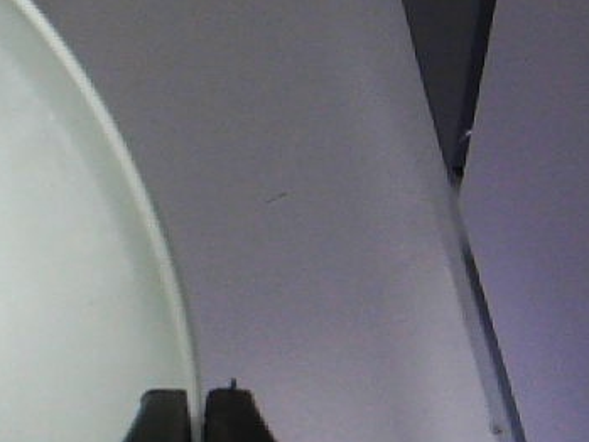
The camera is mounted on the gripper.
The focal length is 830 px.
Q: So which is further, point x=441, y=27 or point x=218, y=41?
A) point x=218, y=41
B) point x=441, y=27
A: A) point x=218, y=41
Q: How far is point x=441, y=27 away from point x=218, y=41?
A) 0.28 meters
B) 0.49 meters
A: B) 0.49 meters
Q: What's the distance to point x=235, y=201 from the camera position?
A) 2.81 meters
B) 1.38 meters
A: B) 1.38 meters
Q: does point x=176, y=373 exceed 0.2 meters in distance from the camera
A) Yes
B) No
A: B) No
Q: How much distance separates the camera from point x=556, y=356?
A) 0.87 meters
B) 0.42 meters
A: A) 0.87 meters
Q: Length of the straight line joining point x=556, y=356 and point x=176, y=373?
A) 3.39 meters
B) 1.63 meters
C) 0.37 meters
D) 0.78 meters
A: D) 0.78 meters
